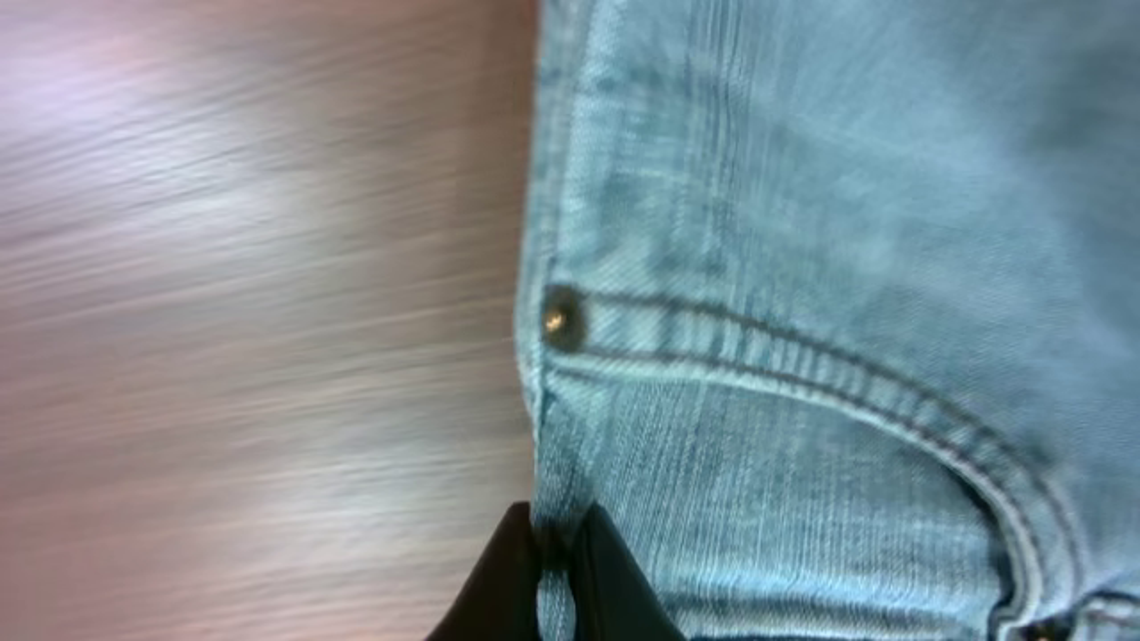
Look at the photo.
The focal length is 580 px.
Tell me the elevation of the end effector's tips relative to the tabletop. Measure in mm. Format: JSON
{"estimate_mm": 47}
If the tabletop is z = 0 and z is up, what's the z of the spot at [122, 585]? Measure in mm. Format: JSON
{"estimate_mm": 0}
